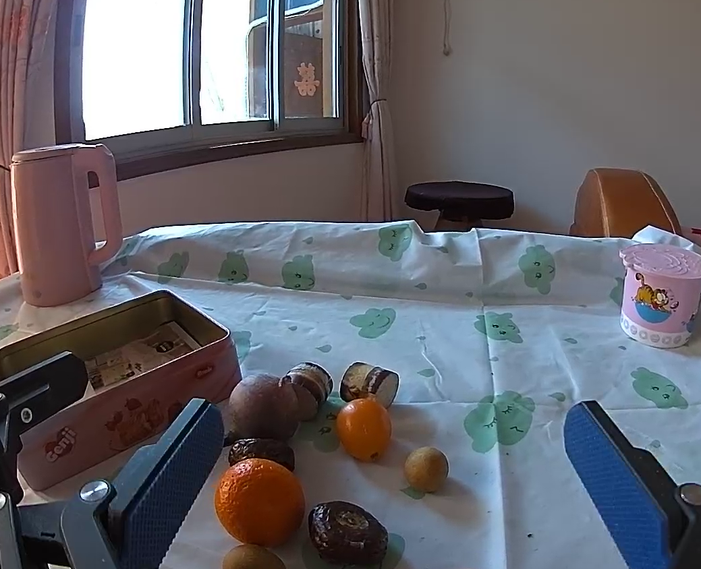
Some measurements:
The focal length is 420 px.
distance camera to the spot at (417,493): 21.5 cm
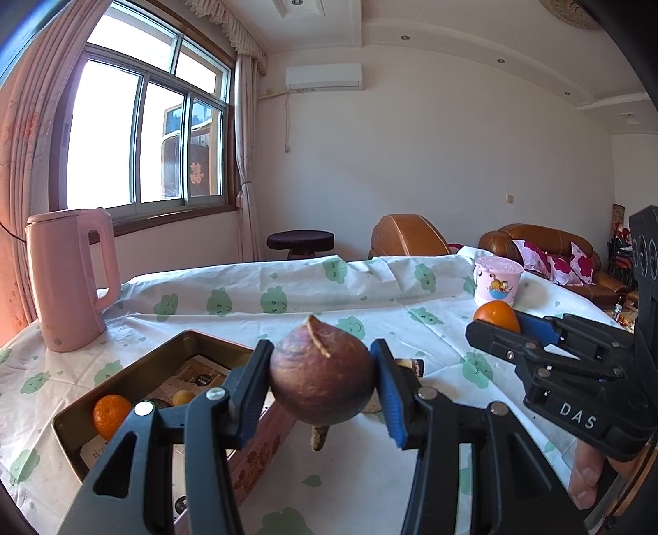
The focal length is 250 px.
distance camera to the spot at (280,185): 246.4 cm
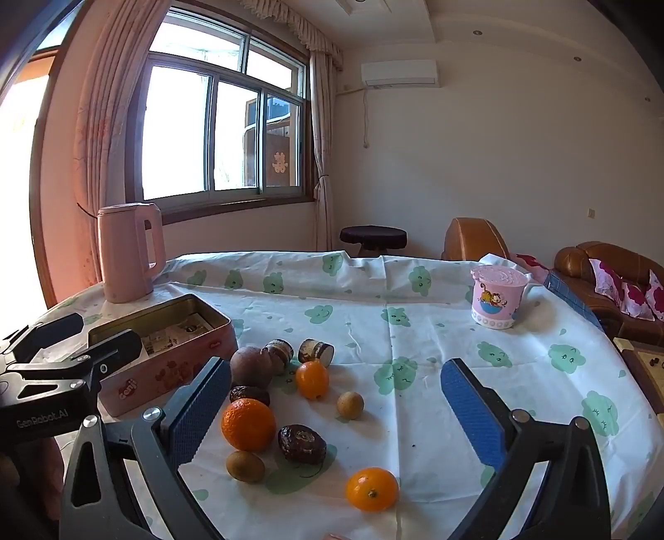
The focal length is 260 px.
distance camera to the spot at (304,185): 234.9 cm
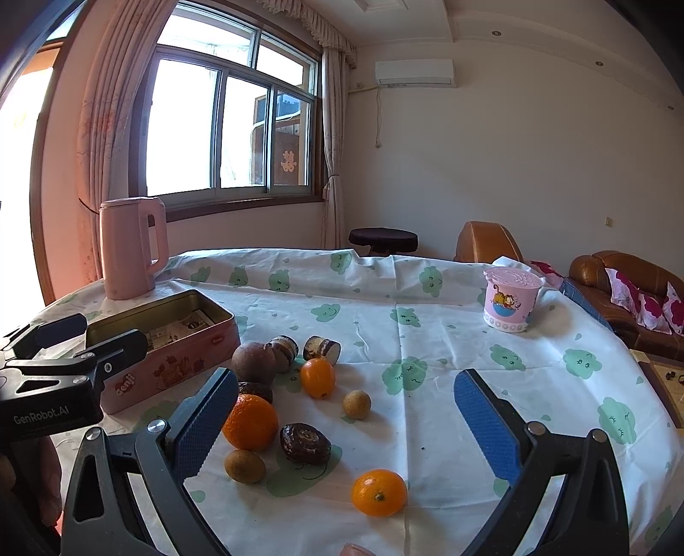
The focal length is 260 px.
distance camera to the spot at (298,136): 210.5 cm
